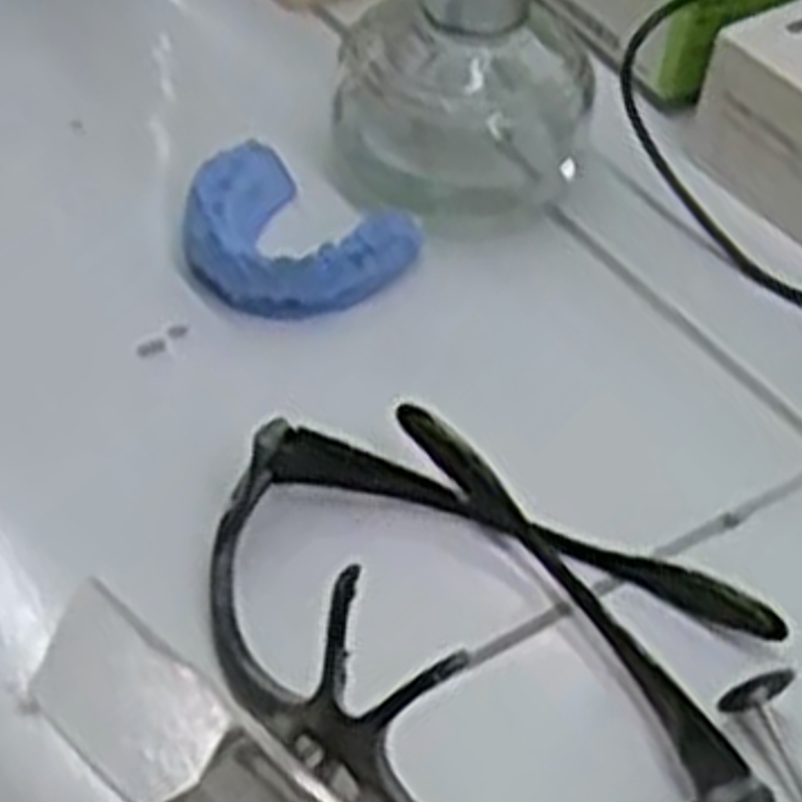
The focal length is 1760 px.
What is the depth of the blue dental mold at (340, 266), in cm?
48.3
